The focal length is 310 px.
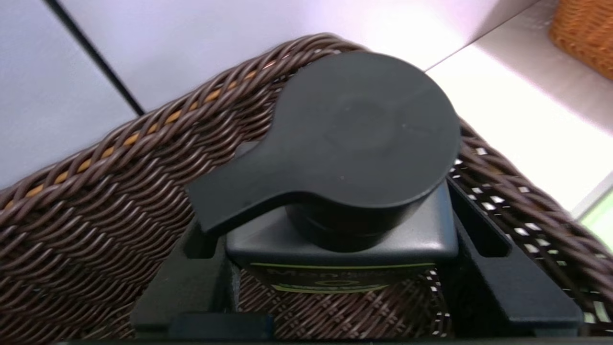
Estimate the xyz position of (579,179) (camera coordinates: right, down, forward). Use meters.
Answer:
(0.209, 0.004, 0.234)

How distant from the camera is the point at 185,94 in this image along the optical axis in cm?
14.6

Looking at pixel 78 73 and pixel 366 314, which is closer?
pixel 78 73

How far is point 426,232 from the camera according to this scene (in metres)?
0.086

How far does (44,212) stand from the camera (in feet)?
0.424

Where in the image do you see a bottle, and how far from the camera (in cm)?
[407,230], 8.6 cm

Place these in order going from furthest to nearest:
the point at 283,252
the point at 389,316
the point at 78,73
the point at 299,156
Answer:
1. the point at 389,316
2. the point at 78,73
3. the point at 283,252
4. the point at 299,156

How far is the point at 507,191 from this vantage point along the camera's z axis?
4.87 inches

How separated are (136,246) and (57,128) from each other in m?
0.078

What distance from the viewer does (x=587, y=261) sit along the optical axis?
11.0 centimetres

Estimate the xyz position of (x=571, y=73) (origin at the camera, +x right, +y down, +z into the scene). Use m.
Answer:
(0.246, -0.094, 0.284)

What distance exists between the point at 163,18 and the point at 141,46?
0.044ft

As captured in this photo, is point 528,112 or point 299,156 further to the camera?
point 528,112

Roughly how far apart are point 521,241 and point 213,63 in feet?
0.509

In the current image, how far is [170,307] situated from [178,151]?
94 mm

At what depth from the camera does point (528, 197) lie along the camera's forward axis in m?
0.122

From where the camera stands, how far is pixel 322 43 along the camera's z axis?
161mm

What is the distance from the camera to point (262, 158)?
0.062m
